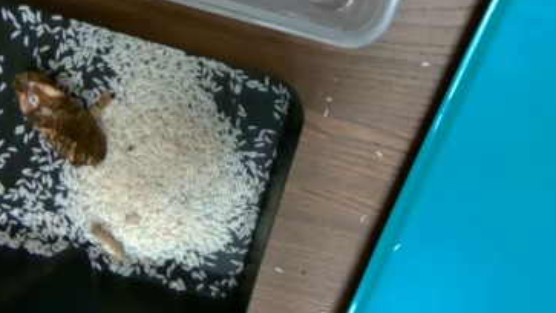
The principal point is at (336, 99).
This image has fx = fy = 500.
(1) What is the position of the brown scrap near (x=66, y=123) in metres, measured from the camera along the axes x right, y up, z backward?
Solution: [-0.166, -0.015, -0.305]
